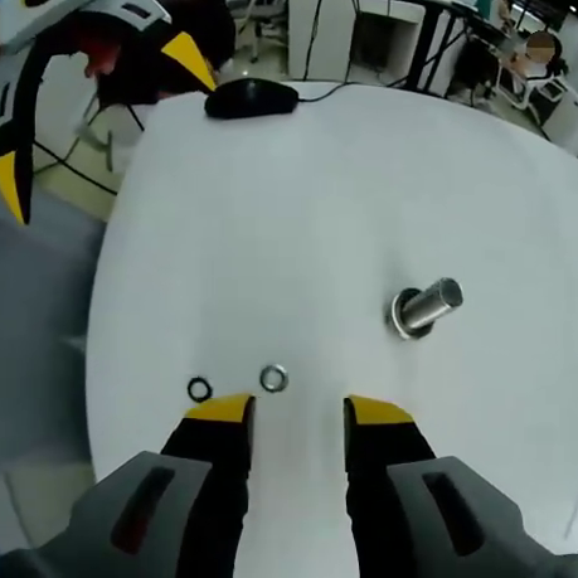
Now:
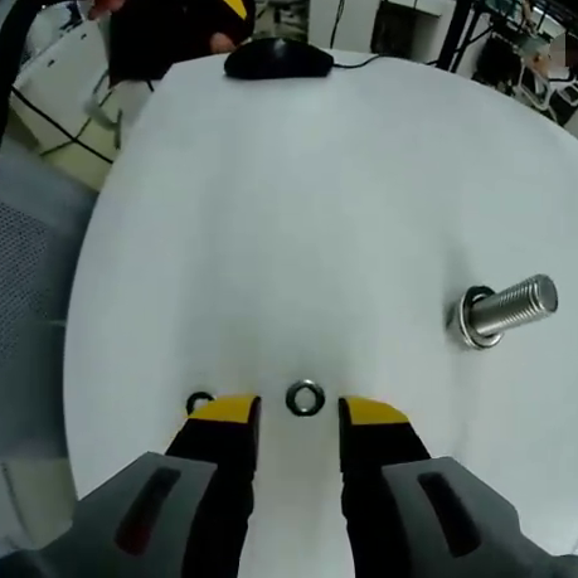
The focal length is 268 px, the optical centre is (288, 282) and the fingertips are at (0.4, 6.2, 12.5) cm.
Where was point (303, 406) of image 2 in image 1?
[271, 384]
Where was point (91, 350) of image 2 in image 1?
[109, 359]
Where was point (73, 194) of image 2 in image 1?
[82, 224]
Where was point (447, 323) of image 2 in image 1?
[386, 318]
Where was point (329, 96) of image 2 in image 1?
[295, 130]
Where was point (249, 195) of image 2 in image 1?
[228, 226]
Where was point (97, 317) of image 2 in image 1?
[113, 331]
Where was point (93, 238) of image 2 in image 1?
[105, 264]
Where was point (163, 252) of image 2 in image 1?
[163, 274]
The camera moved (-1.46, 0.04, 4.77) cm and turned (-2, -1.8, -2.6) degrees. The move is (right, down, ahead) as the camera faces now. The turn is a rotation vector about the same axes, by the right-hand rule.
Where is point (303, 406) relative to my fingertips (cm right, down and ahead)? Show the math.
In image 1: (271, 384)
Lens distortion: too large to triangulate
Estimated depth ≈ 12.1 cm
Right of the camera ≈ 0.7 cm
Down from the camera ≈ 6.1 cm
Offset = (right, down, depth) - fingertips = (0.7, 6.1, 12.1) - (0.4, 6.2, 12.5) = (0.3, -0.1, -0.4) cm
Between the fingers? yes
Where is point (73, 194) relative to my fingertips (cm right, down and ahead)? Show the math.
In image 1: (82, 224)
Lens distortion: too large to triangulate
Estimated depth ≈ 15.8 cm
Right of the camera ≈ -17.6 cm
Down from the camera ≈ -7.3 cm
Offset = (right, down, depth) - fingertips = (-17.6, -7.3, 15.8) - (0.4, 6.2, 12.5) = (-18.0, -13.5, 3.3) cm
Between the fingers? no
